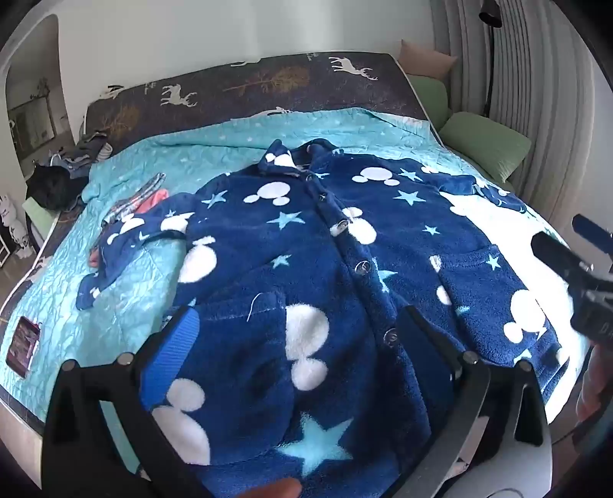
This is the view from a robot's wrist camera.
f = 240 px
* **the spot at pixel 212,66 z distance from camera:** 39.4 in
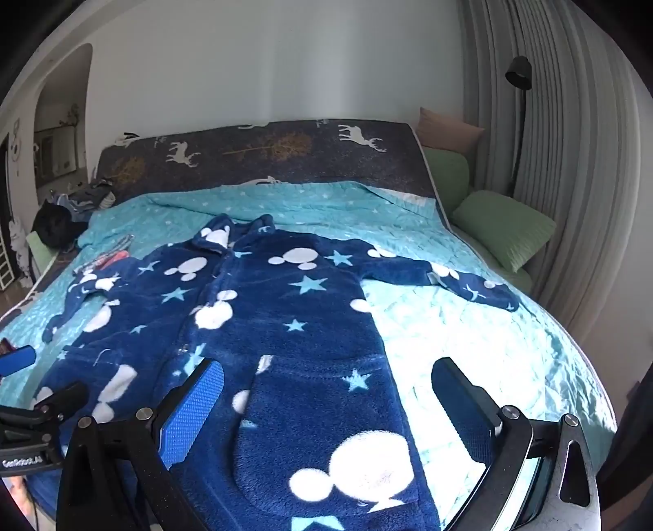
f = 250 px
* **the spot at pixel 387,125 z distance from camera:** 47.3 in
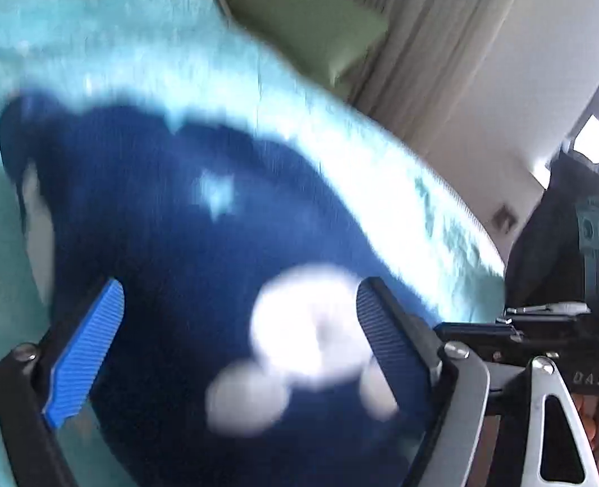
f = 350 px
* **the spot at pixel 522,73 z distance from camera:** 34.6 in
